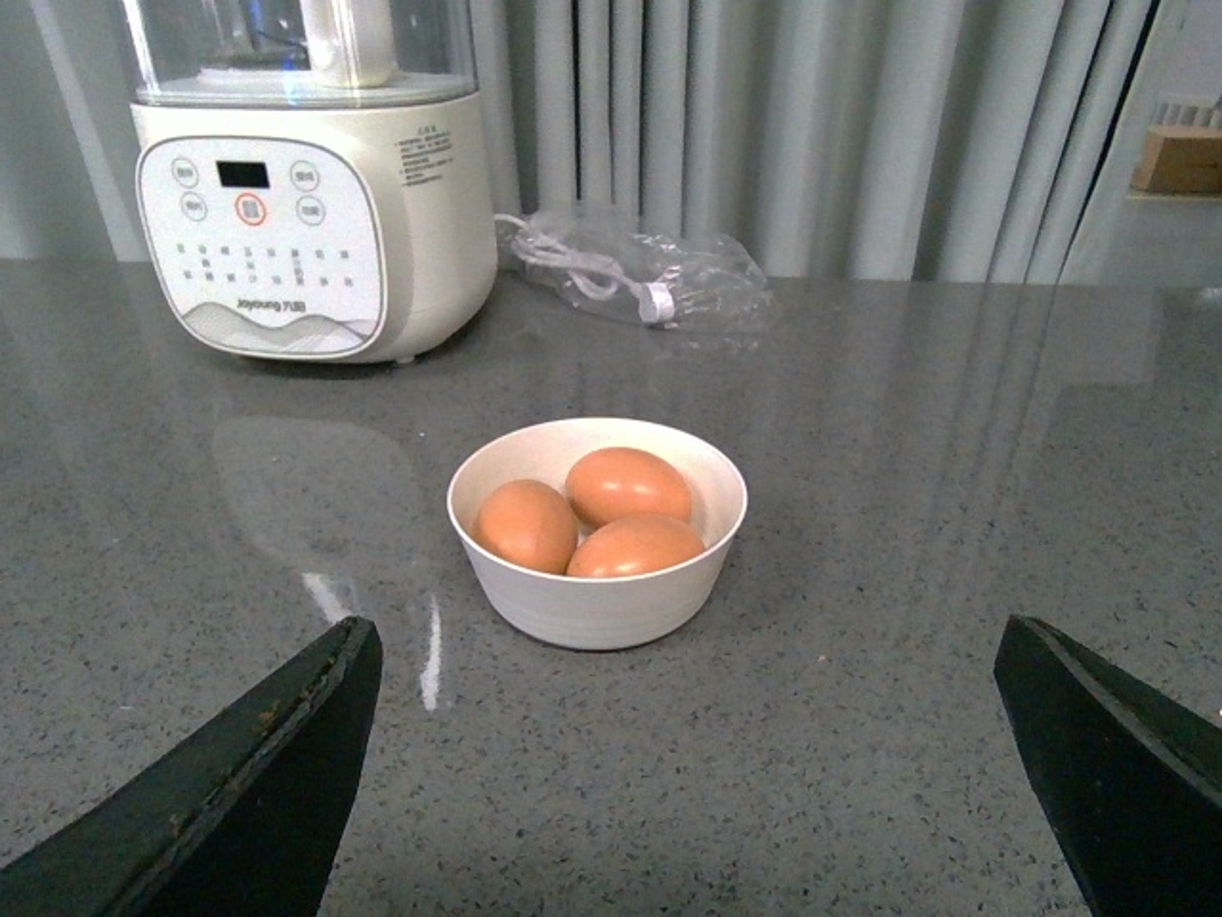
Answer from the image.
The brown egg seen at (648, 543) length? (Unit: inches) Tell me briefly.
Looks like 1.9 inches.
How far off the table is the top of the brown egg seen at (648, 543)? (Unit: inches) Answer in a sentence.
It reaches 1.8 inches.
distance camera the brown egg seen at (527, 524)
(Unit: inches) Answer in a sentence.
That's 11.5 inches.
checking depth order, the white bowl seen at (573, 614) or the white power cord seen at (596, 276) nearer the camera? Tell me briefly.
The white bowl, I think.
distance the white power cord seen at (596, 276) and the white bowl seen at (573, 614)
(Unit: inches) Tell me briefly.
Somewhere around 17.3 inches.
